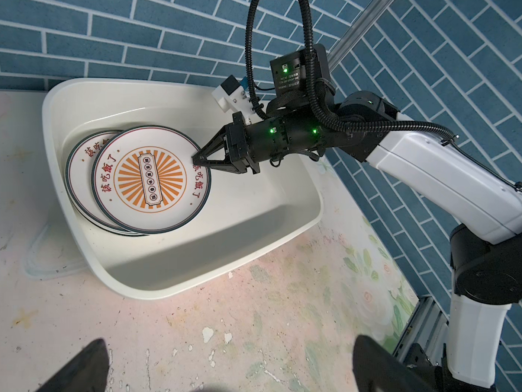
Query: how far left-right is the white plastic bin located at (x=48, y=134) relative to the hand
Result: 21.6 cm left
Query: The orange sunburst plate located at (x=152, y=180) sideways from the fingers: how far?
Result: 11.8 cm left
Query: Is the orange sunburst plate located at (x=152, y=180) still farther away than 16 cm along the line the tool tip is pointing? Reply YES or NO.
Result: YES
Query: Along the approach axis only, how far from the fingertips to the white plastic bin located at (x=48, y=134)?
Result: 25.0 cm
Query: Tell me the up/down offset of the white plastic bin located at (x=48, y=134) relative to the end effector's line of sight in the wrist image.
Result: 2.3 cm up
